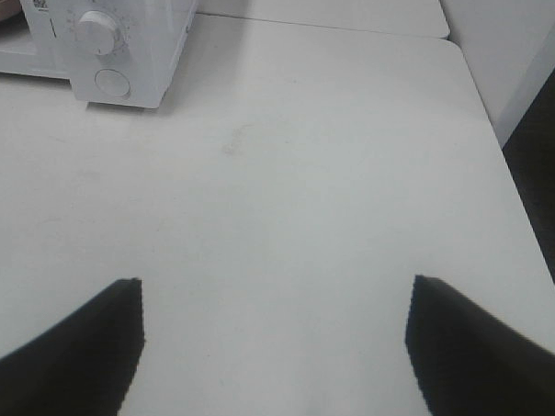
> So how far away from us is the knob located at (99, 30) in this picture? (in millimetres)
Roughly 411 mm.
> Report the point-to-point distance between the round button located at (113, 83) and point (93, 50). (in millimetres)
It comes to 48 mm.
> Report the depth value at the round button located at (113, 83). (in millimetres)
Its depth is about 472 mm.
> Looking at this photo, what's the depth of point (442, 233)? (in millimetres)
Its depth is about 436 mm.
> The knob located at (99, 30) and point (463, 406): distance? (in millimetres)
They're about 422 mm apart.
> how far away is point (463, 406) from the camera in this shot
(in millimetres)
Somewhere near 95 mm.
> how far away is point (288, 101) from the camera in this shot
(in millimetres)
Estimated at 547 mm.
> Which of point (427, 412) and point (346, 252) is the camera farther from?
Point (346, 252) is farther.
